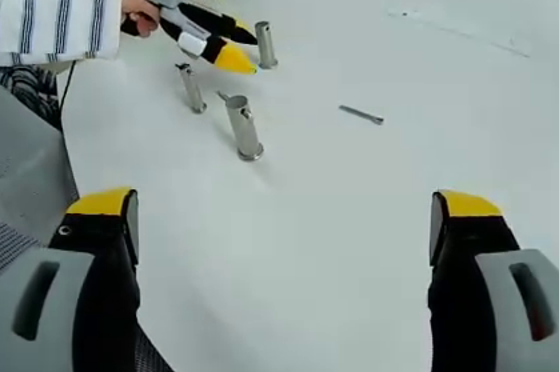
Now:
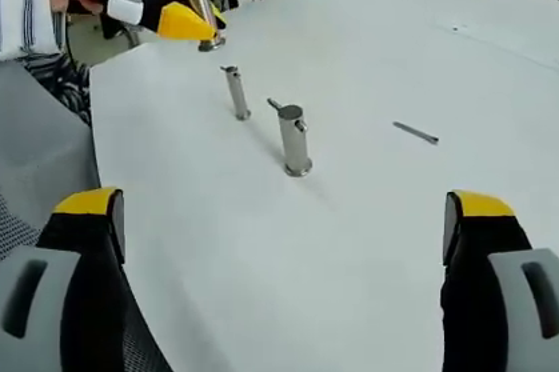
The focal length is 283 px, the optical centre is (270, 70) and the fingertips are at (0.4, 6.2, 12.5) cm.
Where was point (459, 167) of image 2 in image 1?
[406, 147]
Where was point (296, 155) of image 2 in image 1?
[247, 141]
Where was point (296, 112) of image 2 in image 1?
[242, 101]
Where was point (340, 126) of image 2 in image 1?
[289, 112]
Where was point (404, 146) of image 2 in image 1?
[350, 129]
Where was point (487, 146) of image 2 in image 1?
[435, 125]
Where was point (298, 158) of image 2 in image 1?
[249, 143]
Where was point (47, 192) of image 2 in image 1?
[28, 197]
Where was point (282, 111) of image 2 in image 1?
[229, 101]
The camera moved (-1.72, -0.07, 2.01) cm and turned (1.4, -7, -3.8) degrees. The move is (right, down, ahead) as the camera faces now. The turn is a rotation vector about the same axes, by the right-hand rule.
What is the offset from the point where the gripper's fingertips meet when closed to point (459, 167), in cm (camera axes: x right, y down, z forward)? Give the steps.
In image 1: (406, 147)
Lens distortion: too large to triangulate
Depth ≈ 20.4 cm
Right of the camera ≈ 17.1 cm
Down from the camera ≈ 8.8 cm
Offset = (right, down, depth) − fingertips = (17.1, 8.8, 20.4) − (0.4, 6.2, 12.5) = (16.7, 2.6, 7.9) cm
Between the fingers? no
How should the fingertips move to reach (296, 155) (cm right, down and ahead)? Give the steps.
In image 1: (247, 141)
Lens distortion: too large to triangulate
Depth ≈ 22.7 cm
Right of the camera ≈ 2.2 cm
Down from the camera ≈ 7.0 cm
Offset = (right, down, depth) − fingertips = (2.2, 7.0, 22.7) − (0.4, 6.2, 12.5) = (1.8, 0.8, 10.2) cm
Between the fingers? no
